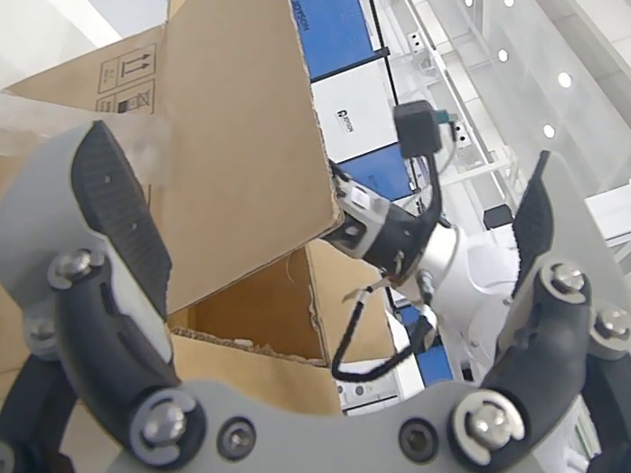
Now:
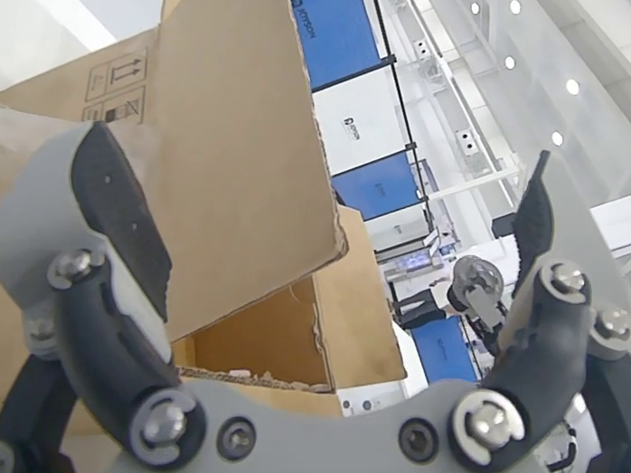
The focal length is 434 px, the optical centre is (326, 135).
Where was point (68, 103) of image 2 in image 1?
[82, 94]
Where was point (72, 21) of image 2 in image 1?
[78, 17]
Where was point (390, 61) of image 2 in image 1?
[383, 53]
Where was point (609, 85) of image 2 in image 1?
[601, 78]
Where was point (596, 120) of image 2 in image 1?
[587, 113]
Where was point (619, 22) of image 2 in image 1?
[611, 15]
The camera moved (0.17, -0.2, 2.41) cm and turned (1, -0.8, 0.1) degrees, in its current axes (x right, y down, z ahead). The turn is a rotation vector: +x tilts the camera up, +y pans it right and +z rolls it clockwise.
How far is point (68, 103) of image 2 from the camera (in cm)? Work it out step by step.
Same point in image 1: (82, 94)
Lens distortion: too large to triangulate
Depth by eye ≈ 29.2 cm
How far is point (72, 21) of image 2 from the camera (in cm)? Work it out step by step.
Same point in image 1: (78, 17)
Lens distortion: too large to triangulate
Depth by eye ≈ 47.7 cm
